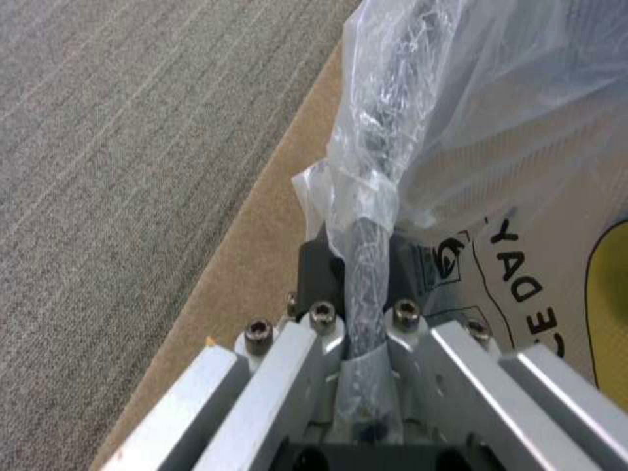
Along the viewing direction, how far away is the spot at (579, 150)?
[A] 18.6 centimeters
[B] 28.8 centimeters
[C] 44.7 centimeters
[A]
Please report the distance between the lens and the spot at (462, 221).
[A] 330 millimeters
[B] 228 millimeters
[B]
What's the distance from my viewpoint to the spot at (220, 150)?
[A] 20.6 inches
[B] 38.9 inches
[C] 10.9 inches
[A]
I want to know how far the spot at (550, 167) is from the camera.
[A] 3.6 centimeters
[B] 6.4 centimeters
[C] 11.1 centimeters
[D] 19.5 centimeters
[D]
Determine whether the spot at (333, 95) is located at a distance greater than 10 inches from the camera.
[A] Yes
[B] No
[A]
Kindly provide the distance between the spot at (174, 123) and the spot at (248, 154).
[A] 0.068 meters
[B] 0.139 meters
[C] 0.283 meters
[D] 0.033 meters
[B]
